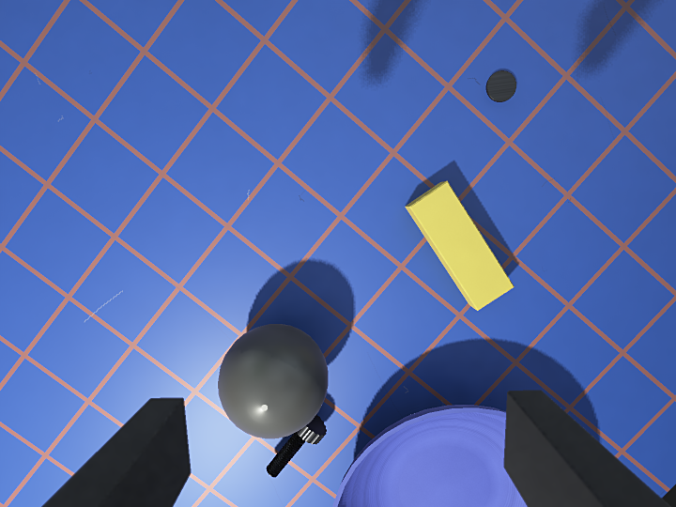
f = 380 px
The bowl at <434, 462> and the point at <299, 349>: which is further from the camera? the bowl at <434, 462>
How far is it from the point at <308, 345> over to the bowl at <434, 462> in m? 0.140 m
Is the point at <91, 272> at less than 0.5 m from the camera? yes
